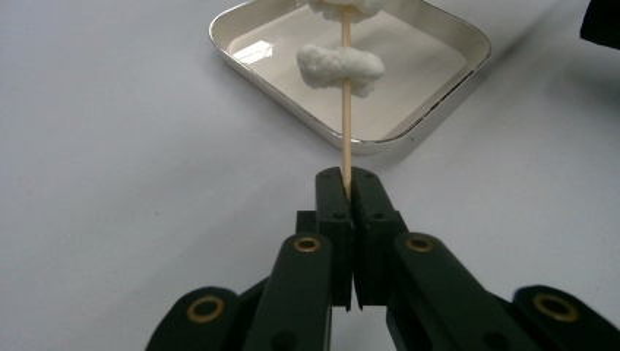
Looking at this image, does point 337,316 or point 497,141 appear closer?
point 337,316

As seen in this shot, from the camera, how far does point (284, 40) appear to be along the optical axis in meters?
0.23

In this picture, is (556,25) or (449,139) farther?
(556,25)

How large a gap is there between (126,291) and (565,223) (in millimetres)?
210

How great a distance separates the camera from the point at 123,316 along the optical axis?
125 mm

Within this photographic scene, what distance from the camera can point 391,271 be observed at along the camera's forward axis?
0.238 feet

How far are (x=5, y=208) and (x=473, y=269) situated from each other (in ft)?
0.72

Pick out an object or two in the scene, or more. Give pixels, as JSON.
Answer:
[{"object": "skewer", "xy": [347, 110]}]

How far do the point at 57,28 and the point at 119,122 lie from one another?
0.11 metres

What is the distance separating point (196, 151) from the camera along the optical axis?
17.2 cm

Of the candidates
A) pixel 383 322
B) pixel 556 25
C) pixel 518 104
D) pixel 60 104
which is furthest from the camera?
pixel 556 25

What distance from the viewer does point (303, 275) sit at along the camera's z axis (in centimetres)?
6.1

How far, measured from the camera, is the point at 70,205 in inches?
5.91

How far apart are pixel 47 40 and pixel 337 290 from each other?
263 millimetres

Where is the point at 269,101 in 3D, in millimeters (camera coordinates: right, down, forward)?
(-25, -46, 196)

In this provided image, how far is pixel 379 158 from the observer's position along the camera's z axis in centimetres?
17.7

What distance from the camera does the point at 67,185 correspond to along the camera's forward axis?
15.6 cm

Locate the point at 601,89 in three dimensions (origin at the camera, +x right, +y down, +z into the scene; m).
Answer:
(0.206, -0.061, 0.222)
